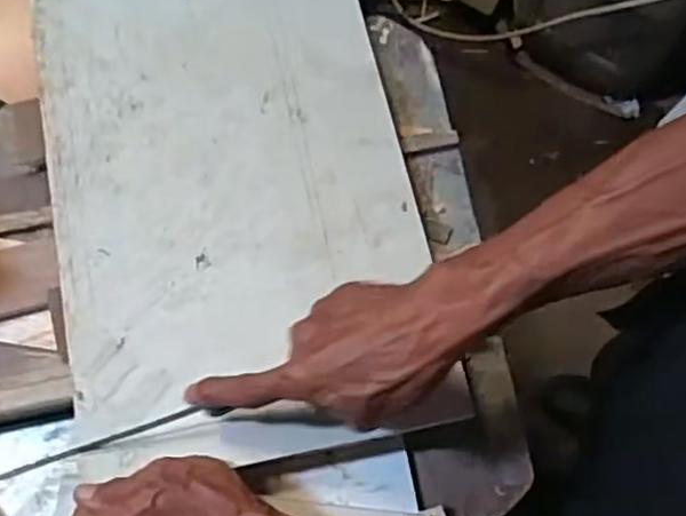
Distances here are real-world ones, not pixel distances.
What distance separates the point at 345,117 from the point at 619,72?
89.0 cm

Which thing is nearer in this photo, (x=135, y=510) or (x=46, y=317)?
(x=135, y=510)

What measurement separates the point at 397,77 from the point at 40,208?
0.976 ft

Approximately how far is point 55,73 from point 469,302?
1.328 feet

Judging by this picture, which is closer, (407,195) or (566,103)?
(407,195)

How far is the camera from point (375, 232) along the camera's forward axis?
0.555 m

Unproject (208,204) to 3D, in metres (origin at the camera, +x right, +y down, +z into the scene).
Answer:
(-0.096, -0.038, 0.569)

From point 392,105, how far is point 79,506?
0.375m

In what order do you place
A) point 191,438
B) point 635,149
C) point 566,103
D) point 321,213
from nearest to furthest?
point 635,149 < point 191,438 < point 321,213 < point 566,103

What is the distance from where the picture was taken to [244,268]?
1.810 ft

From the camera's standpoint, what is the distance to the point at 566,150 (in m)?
1.383

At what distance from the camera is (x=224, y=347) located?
0.531 metres

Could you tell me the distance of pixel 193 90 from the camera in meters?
0.608

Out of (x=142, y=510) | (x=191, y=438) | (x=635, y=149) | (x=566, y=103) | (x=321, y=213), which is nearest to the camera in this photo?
(x=635, y=149)

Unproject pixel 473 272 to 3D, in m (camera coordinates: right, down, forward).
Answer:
(0.069, 0.008, 0.395)

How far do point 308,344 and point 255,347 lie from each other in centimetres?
11.6

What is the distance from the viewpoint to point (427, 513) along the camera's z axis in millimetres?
515

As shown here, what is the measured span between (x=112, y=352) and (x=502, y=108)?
3.383 ft

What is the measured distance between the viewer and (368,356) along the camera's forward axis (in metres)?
0.405

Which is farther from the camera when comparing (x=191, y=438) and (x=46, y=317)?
(x=46, y=317)

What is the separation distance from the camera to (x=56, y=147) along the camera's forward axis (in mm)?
600

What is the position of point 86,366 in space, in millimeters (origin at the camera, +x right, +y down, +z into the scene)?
(-173, 75, 532)

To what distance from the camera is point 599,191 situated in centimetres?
38.2
